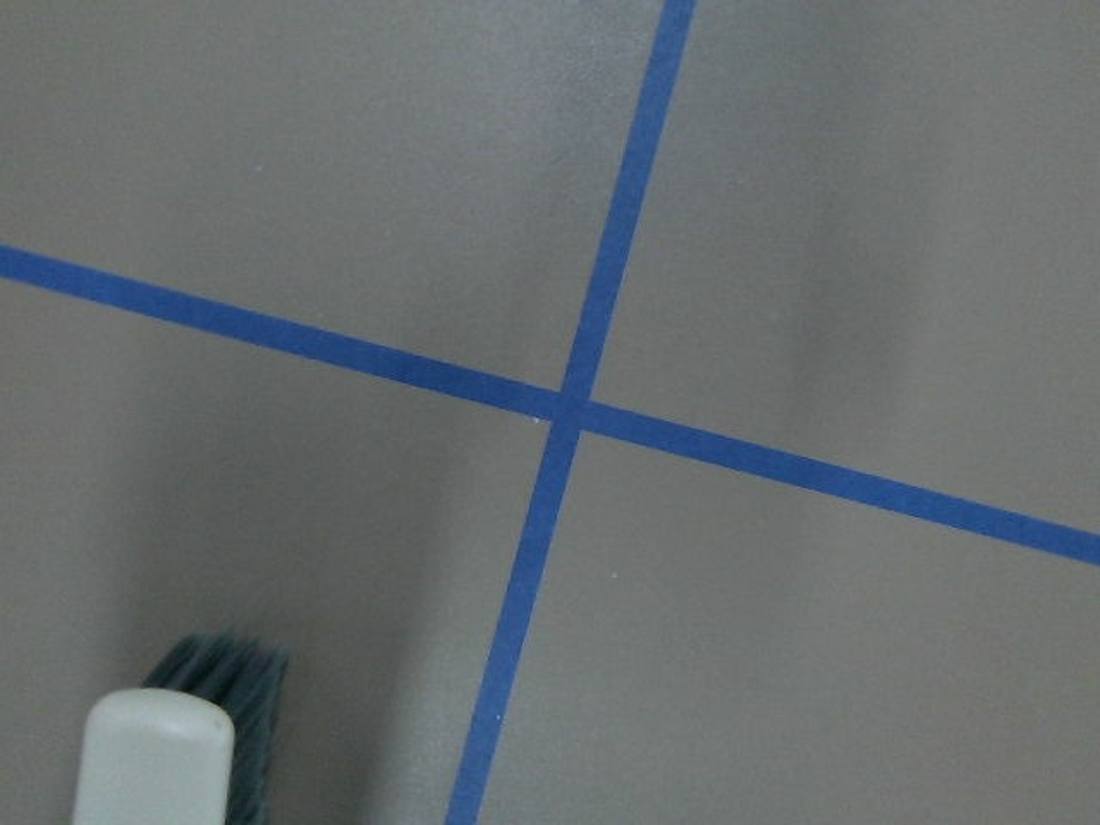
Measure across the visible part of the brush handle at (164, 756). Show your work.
Actual span ≈ 3.7 cm
Edges: (81, 756), (231, 756)
Apparent span = 231 − 81 = 150 px
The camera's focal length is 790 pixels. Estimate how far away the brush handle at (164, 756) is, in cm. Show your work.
Depth = focal length × actual span / apparent span = 790 × 3.7 / 150 = 19.5 cm
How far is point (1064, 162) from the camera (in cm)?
26.2
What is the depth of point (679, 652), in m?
0.260
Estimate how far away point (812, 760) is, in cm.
26.2
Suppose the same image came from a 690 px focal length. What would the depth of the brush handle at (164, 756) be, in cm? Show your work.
Depth = focal length × actual span / apparent span = 690 × 3.7 / 150 = 17.0 cm
